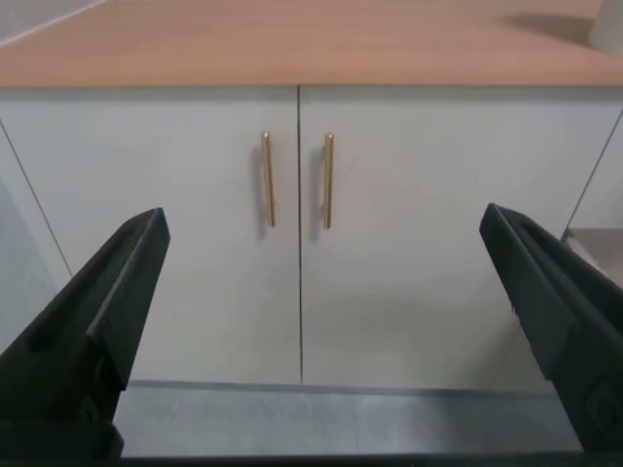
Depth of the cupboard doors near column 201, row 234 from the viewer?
About 24.0 inches.

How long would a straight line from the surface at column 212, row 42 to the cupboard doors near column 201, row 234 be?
About 10.2 inches.

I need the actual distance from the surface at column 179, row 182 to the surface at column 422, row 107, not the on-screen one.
About 12.3 inches.

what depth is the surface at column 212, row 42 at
About 22.1 inches.

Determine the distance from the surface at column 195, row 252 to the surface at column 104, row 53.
About 11.3 inches.

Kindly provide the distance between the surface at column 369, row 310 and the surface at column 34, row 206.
About 20.7 inches.

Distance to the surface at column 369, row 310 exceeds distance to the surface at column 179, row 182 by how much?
About 6.4 inches.

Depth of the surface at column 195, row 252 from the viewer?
About 24.9 inches.

